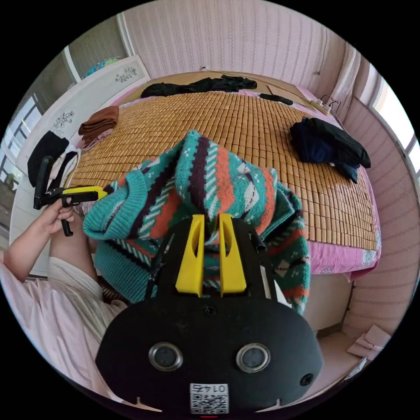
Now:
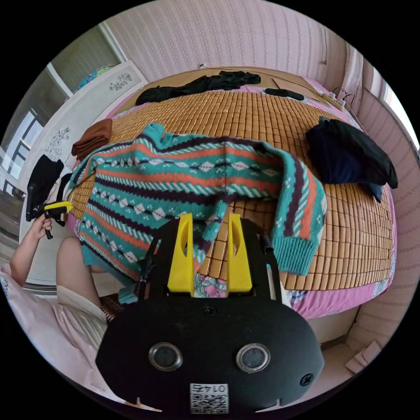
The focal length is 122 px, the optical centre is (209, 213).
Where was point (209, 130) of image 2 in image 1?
[213, 121]
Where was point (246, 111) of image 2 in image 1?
[243, 109]
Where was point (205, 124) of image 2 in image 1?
[209, 117]
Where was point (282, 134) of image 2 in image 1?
[271, 128]
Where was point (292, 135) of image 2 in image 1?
[279, 129]
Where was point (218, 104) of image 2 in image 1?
[220, 102]
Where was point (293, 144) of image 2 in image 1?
[279, 135]
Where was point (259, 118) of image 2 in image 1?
[253, 116]
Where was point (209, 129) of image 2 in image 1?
[213, 120]
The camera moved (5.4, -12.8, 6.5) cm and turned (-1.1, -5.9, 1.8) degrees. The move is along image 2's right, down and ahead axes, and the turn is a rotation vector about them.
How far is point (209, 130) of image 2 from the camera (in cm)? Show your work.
Match in image 1: (213, 121)
Lens distortion: too large to triangulate
Depth by eye: about 40.4 cm
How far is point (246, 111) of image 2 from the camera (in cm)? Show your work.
Match in image 1: (243, 109)
Lens distortion: too large to triangulate
Depth by eye: about 41.6 cm
